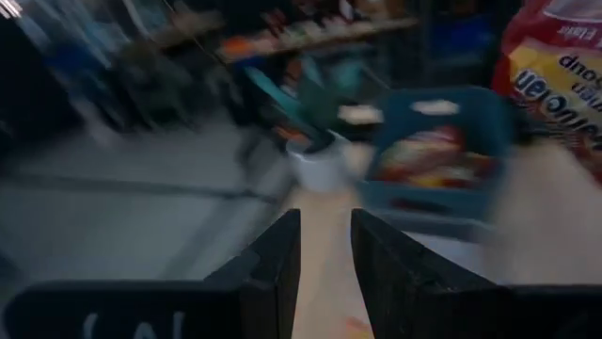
Input: What is the distance between the camera and point 72,219?
[1] 2.40 m
[2] 0.94 m
[3] 1.50 m
Output: 1
Input: depth of point 202,150
[1] 3.00 m
[2] 4.55 m
[3] 6.89 m
Output: 1
Input: Tell me which of point 505,217 and point 183,216 sits nearer to the lens.
[1] point 183,216
[2] point 505,217
Output: 2
Input: Could you estimate how far point 533,157 is from the camera?
[1] 0.49 m
[2] 0.31 m
[3] 0.78 m
[4] 0.20 m
Output: 1
Input: From this vantage point, how far off is point 229,31?
[1] 6.25 m
[2] 3.15 m
[3] 1.59 m
[4] 12.40 m
Output: 2
Input: How much distance separates the camera from point 137,263?
[1] 4.54 m
[2] 2.88 m
[3] 1.83 m
Output: 3
Input: Tell me how far it is between point 229,31 and point 183,216.
[1] 2.05 m
[2] 1.00 m
Output: 1
